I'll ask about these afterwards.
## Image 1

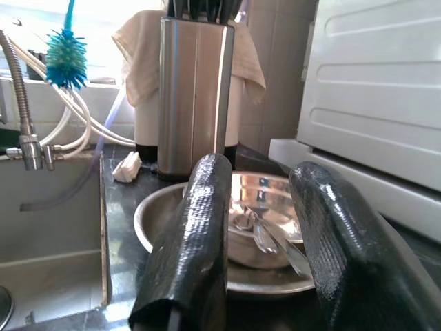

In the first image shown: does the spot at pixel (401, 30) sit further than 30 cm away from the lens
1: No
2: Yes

2

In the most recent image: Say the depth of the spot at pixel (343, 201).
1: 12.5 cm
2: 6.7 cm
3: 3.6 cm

2

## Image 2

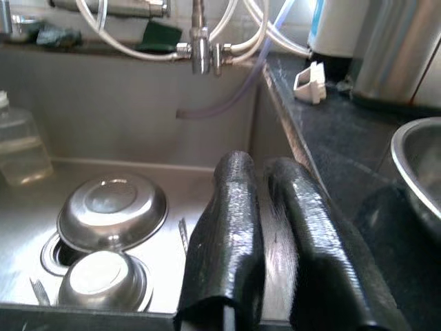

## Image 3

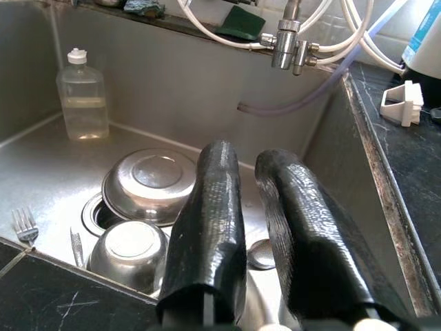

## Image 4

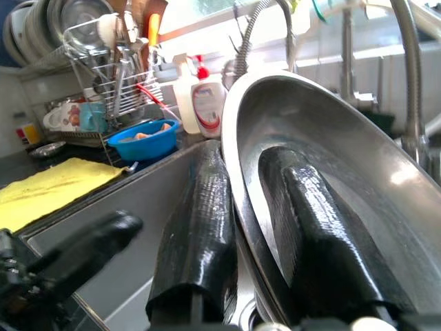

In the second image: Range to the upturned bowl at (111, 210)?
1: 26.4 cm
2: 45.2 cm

2

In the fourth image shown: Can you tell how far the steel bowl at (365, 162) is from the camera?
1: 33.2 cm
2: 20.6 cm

2

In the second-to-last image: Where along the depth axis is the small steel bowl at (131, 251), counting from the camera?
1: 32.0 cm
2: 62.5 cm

1

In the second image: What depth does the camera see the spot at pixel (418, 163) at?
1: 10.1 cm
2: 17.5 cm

2

